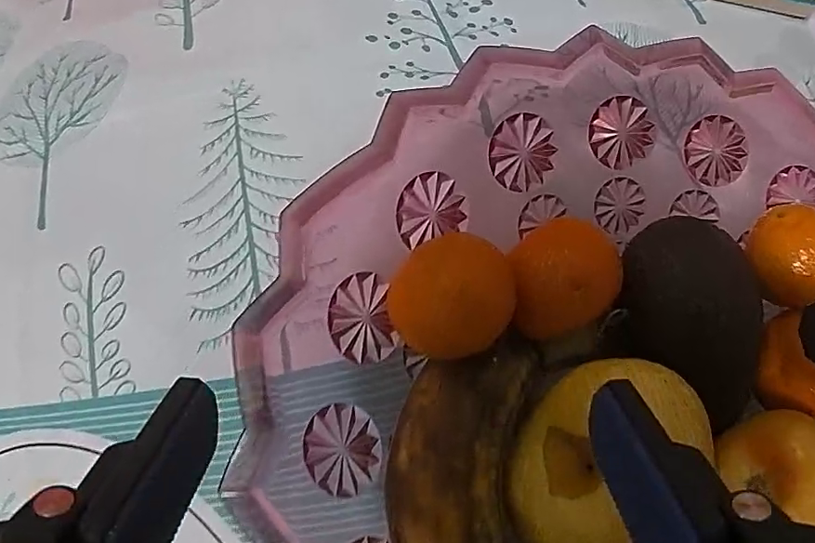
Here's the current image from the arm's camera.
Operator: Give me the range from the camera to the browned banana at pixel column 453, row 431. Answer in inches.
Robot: About 6.1 inches.
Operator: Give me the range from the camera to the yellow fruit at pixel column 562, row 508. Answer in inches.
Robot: About 5.7 inches.
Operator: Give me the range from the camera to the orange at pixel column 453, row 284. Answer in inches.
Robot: About 6.4 inches.
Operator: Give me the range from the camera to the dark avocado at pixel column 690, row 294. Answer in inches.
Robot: About 6.7 inches.
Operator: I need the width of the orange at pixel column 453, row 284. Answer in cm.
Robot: About 3.8 centimeters.
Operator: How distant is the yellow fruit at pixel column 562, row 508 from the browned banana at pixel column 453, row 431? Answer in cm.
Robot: About 3.9 centimeters.
